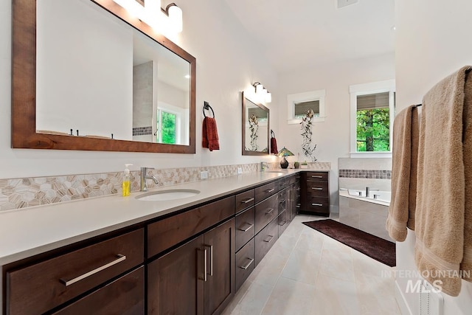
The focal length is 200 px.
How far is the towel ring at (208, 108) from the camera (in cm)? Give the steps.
Endpoints: (205, 101), (205, 117)
Actual size ≈ 17.1 cm
Size in pixels = 117 - 101 = 16 px
Depth = focal length × actual size / size in pixels = 200 × 17.1 / 16 = 213.8 cm
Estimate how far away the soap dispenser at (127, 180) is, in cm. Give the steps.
Endpoints: (127, 163), (125, 196)
Actual size ≈ 20.9 cm
Size in pixels = √((127 - 125)² + (196 - 163)²) = 33 px
Depth = focal length × actual size / size in pixels = 200 × 20.9 / 33 = 126.7 cm
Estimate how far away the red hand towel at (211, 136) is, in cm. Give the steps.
Endpoints: (210, 117), (210, 151)
Actual size ≈ 35.3 cm
Size in pixels = 151 - 117 = 34 px
Depth = focal length × actual size / size in pixels = 200 × 35.3 / 34 = 207.6 cm
